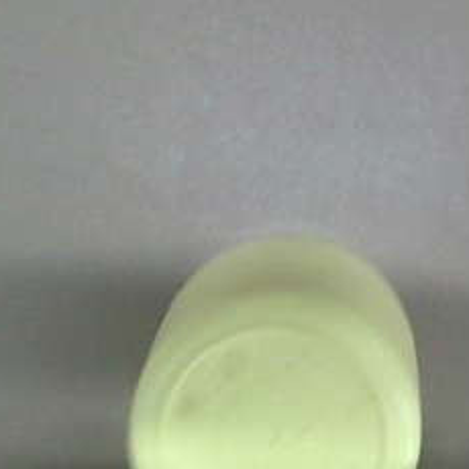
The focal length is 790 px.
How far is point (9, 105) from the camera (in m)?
0.231
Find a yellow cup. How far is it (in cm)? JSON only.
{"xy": [278, 394], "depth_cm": 15.1}
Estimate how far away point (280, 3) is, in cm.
23.5
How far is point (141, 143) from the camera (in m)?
0.232
